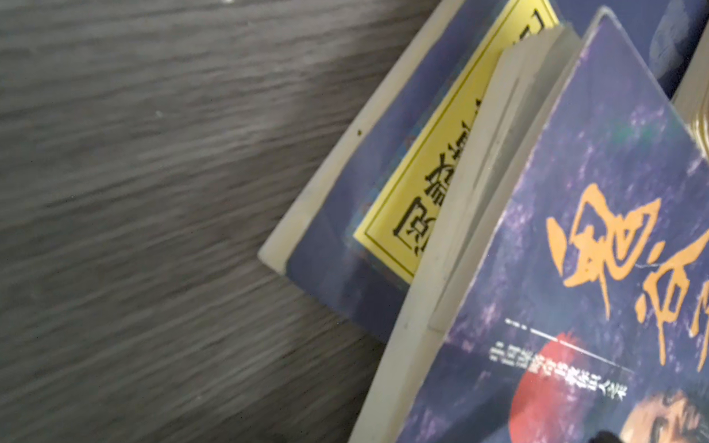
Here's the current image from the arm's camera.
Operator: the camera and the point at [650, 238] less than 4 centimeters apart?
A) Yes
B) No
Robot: B
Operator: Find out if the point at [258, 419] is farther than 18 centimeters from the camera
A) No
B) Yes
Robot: A
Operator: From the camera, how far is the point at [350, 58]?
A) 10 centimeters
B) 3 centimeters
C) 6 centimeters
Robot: A
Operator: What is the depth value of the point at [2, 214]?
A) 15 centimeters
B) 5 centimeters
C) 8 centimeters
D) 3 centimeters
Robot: C
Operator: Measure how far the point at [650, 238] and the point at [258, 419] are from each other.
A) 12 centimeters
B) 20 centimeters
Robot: A
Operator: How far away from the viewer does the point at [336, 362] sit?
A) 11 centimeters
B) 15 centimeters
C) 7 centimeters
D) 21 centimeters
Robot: A
